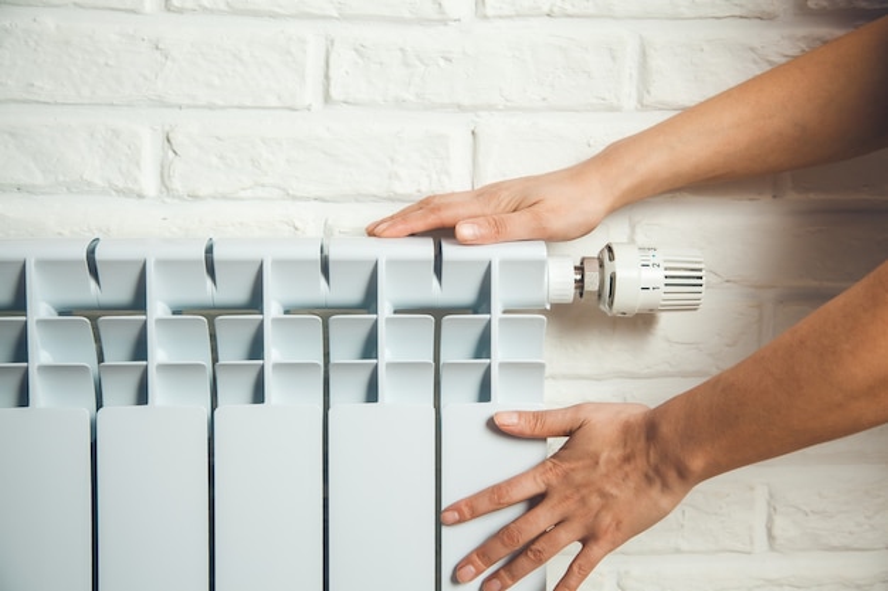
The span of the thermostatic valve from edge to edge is 5 cm.
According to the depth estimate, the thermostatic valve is 78 cm from the camera.
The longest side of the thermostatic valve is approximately 11 cm.
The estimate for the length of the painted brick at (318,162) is 22 cm.
